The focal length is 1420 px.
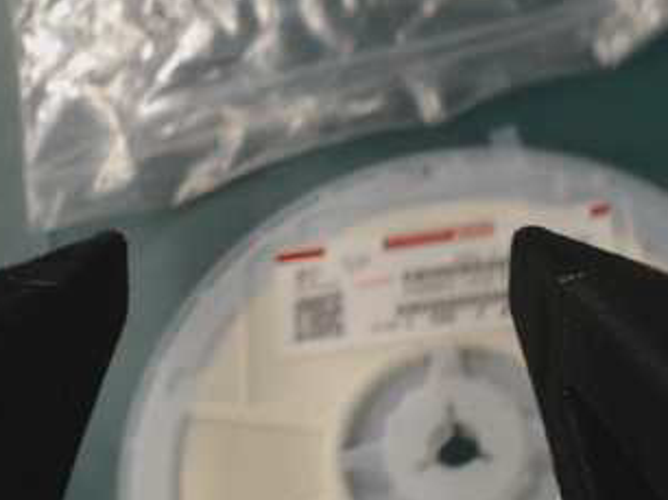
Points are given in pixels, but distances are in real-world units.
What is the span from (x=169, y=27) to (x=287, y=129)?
0.188 ft

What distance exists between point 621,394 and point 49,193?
0.34m

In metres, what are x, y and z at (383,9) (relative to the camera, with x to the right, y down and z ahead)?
(0.015, -0.074, 0.434)

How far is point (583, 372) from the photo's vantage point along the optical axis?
123 millimetres

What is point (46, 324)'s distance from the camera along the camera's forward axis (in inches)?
5.10

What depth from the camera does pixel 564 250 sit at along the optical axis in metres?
0.14

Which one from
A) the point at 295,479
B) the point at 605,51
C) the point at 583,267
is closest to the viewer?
the point at 583,267

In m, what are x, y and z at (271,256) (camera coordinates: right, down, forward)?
(-0.018, 0.002, 0.400)

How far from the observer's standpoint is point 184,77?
1.441 feet

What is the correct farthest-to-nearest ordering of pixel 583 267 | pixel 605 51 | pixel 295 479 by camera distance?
pixel 605 51
pixel 295 479
pixel 583 267

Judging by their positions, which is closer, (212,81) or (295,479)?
(295,479)

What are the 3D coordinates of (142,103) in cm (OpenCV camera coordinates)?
(-5.9, -4.5, 43.9)

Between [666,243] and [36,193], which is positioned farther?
[36,193]

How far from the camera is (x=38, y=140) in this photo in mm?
441

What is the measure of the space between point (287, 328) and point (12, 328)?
10.58 inches

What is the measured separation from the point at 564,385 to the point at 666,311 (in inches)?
0.75

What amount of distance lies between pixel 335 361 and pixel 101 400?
6.7 cm

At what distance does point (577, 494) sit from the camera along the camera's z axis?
0.13 meters

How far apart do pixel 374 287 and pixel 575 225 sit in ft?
0.19

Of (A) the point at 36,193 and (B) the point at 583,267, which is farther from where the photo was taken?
(A) the point at 36,193

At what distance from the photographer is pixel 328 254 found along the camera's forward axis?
397mm

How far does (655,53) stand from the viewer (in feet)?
1.34

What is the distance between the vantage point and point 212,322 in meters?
0.39
